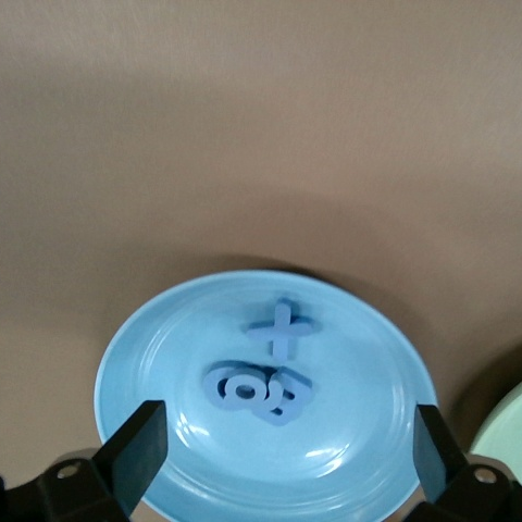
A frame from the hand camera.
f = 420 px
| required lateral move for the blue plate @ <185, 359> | left |
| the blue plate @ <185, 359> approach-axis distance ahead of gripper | 8.6 centimetres |
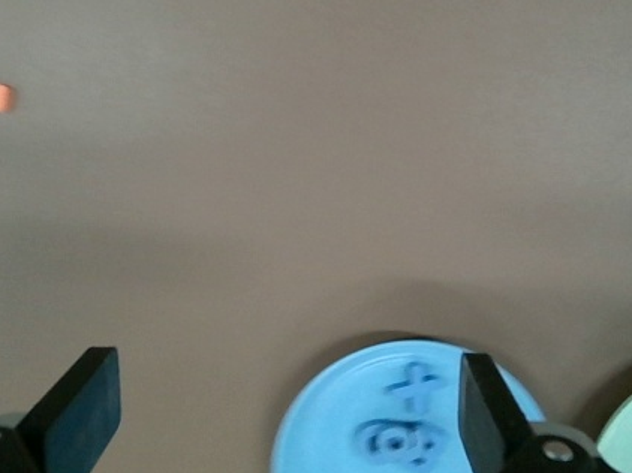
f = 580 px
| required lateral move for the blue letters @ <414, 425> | right |
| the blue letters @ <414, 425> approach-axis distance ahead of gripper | 24.2 centimetres |
